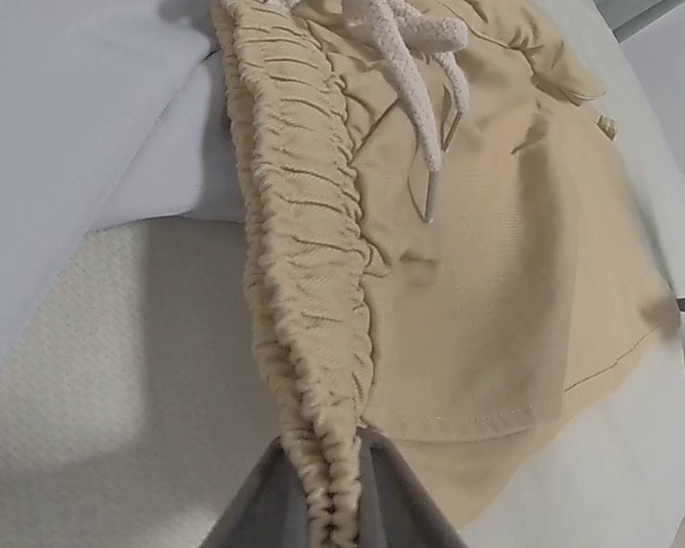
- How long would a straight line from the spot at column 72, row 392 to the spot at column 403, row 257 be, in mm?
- Approximately 89 millimetres.
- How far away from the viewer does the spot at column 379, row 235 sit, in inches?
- Approximately 4.5 inches.
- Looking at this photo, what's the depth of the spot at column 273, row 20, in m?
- Approximately 0.109 metres.
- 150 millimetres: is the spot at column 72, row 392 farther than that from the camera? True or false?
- False.
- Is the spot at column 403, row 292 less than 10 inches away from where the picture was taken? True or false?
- True.
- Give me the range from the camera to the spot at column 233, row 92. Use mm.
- Approximately 101 millimetres.
